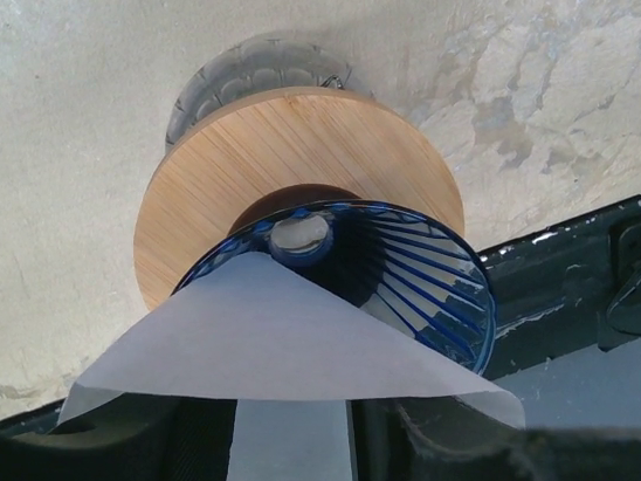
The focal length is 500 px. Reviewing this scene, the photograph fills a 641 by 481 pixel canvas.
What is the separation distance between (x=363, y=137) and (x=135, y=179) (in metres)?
0.154

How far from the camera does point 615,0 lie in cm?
25.9

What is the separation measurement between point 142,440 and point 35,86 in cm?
22.8

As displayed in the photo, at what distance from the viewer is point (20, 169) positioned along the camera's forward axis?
256 mm

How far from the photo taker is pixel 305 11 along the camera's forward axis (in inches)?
9.42

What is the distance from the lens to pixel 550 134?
0.292 metres

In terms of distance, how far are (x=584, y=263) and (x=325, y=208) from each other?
0.288 metres

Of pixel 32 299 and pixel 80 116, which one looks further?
pixel 32 299

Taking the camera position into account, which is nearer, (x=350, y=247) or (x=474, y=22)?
(x=350, y=247)

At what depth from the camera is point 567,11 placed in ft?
0.845

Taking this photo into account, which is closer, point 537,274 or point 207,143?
point 207,143

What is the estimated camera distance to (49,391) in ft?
1.084

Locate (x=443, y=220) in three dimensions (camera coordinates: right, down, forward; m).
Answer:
(0.045, -0.007, 0.183)

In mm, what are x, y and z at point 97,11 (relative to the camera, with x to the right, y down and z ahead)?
(-100, -103, 226)

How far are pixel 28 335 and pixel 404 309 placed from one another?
24.7 cm

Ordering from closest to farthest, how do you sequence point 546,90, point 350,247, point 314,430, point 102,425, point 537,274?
point 102,425, point 350,247, point 546,90, point 537,274, point 314,430

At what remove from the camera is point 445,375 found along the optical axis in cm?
9.2

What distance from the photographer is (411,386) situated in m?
0.087

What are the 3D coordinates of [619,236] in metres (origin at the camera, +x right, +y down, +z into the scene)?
(0.198, -0.002, 0.327)

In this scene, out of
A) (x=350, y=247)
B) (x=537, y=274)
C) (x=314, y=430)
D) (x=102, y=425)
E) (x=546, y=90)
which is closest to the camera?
(x=102, y=425)

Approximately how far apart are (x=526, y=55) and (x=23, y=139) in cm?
26.2

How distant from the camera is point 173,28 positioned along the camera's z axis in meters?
0.235

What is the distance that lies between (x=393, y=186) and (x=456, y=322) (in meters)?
0.050
